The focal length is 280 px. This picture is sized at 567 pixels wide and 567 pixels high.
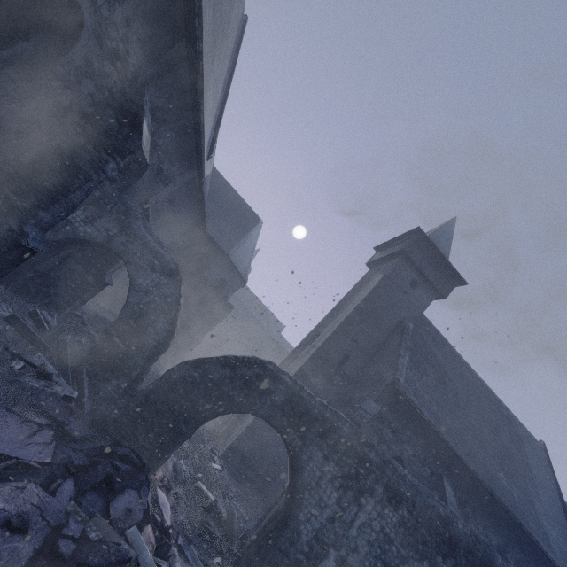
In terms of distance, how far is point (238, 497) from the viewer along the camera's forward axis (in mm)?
9828

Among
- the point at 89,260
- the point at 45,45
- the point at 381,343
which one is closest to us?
the point at 45,45

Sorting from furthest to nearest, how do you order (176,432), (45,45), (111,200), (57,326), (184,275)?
(184,275)
(111,200)
(57,326)
(176,432)
(45,45)

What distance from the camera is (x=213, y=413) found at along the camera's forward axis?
6.62 meters

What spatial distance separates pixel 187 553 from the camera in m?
5.88

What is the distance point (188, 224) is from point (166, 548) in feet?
45.8

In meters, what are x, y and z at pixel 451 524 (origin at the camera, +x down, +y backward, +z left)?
(6.03, -7.11, -4.21)

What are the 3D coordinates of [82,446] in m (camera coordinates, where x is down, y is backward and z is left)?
(2.92, -5.09, 3.60)

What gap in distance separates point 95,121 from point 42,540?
22.4 ft

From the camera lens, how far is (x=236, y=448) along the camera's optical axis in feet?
39.6

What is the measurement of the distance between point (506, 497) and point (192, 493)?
1361 cm

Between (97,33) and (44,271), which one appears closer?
(97,33)

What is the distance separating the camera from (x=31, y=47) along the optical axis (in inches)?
179

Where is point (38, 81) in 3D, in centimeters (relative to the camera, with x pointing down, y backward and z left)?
(-331, -464, 401)

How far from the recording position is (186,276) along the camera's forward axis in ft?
61.3

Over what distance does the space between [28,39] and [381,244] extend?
18194 mm

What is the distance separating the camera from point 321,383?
13508mm

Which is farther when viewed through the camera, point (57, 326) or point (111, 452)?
point (57, 326)

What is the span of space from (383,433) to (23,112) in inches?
547

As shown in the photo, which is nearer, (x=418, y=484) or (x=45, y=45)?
(x=45, y=45)

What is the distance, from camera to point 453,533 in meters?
7.05

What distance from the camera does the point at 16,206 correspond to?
5.25 m

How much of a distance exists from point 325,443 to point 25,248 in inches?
302
